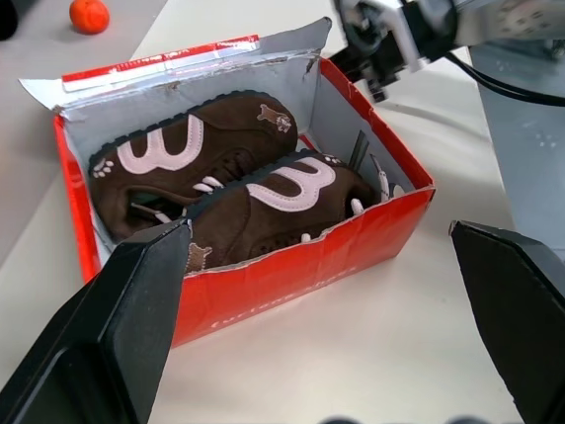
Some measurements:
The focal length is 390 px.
The spot at [259, 326] has a depth from the camera of 260 mm.
The vector from the spot at [287, 219] to the spot at [200, 322] has a length of 82 mm.
The distance from the camera to the spot at [287, 219] is 243 mm.
The camera is separated from the spot at [332, 387] by 239 mm.
The spot at [488, 254] lies at roughly 84 mm from the camera.
